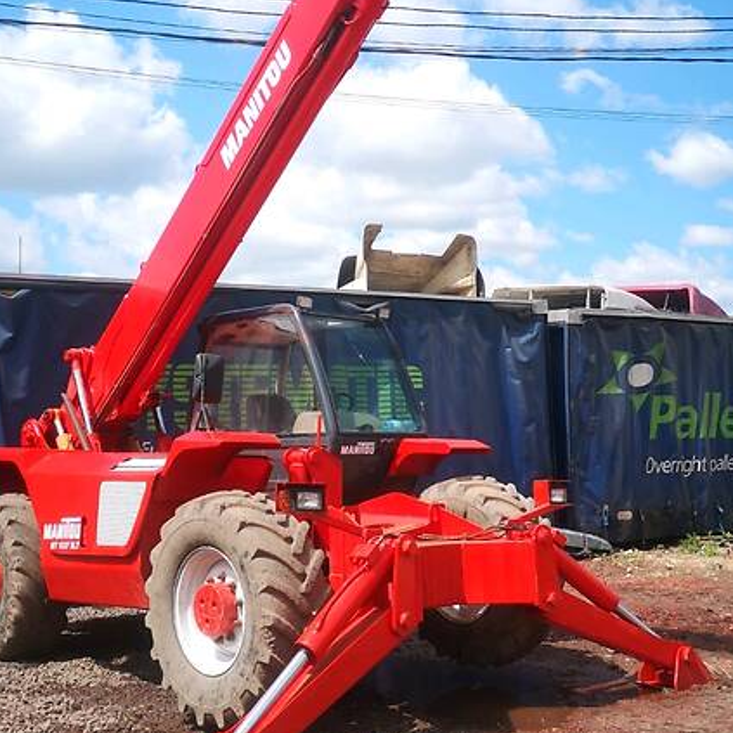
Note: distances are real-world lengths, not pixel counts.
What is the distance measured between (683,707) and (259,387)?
2.91 metres

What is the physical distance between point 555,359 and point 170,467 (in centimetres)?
628

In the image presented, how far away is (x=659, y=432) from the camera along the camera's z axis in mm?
12047

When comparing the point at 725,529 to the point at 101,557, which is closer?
the point at 101,557

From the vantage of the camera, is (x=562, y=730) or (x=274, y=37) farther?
(x=274, y=37)

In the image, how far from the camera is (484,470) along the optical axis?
11.1 m

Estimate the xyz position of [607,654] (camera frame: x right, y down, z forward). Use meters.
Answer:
(1.55, 1.84, 7.33)

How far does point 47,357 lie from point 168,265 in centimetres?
267

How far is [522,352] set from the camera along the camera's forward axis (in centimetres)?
1139

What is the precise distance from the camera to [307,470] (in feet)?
19.3

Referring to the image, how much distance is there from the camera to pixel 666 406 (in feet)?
39.9

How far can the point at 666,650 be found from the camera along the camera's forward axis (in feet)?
20.4

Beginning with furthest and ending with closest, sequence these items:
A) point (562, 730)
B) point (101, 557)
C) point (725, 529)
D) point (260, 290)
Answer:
point (725, 529), point (260, 290), point (101, 557), point (562, 730)

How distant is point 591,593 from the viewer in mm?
6048

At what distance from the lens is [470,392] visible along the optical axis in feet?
36.6

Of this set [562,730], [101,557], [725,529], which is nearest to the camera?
[562,730]

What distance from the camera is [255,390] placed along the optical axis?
6.70 meters

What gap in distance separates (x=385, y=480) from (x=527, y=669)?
4.83ft

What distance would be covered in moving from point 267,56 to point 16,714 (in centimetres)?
395

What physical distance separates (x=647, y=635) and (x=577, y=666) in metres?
0.99

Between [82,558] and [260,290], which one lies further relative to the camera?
[260,290]

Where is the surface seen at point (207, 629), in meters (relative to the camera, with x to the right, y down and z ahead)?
(-0.79, 1.31, 5.68)

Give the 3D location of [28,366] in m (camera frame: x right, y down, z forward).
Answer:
(-2.78, 0.00, 9.26)
